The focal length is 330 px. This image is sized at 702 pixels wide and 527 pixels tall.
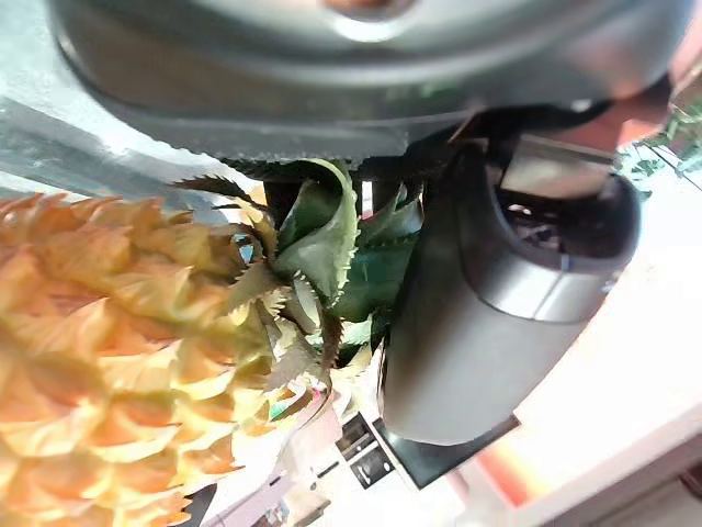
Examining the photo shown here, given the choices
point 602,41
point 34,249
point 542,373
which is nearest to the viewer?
point 602,41

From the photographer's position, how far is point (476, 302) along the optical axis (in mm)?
53

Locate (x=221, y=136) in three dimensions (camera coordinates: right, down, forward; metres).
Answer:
(-0.024, -0.024, 0.057)

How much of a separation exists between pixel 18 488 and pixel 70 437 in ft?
0.056

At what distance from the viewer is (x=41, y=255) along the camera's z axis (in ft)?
0.294

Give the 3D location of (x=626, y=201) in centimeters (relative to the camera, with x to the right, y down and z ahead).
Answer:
(4.2, -1.2, 5.2)

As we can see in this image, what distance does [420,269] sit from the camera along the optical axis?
6.2 centimetres

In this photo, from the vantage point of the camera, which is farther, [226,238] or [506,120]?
[226,238]

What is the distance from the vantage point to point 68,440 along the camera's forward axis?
0.087 m

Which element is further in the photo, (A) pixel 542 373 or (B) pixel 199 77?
(A) pixel 542 373

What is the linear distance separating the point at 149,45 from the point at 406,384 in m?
0.076

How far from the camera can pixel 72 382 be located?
0.285 feet

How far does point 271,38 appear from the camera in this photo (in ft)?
0.133

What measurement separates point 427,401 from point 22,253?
0.112 metres

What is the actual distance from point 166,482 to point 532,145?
124mm

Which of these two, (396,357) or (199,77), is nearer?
(199,77)

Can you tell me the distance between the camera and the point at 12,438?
8.1 centimetres

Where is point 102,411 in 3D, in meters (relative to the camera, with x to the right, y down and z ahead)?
(-0.072, 0.037, 0.091)

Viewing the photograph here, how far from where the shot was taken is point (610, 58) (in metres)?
0.041

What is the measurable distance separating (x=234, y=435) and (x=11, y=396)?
54 millimetres

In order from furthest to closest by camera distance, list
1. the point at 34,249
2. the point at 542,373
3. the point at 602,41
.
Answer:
the point at 34,249 → the point at 542,373 → the point at 602,41

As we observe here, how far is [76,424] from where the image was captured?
3.46 inches

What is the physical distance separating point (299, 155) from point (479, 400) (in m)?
0.064
